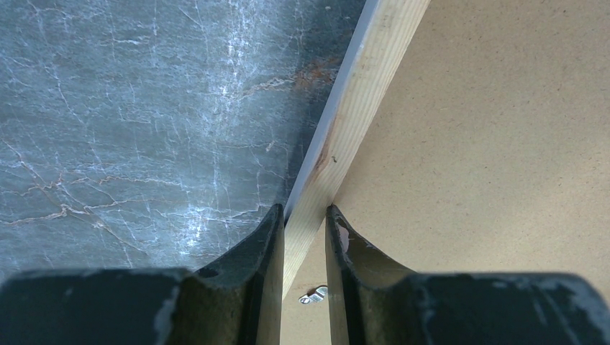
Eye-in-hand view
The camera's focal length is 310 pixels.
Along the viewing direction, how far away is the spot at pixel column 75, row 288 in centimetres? 3cm
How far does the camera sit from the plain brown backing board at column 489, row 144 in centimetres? 14cm
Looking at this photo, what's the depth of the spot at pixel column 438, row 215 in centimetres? 16cm
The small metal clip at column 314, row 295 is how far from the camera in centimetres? 20cm
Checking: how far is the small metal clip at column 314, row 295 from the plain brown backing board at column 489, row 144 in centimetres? 13cm
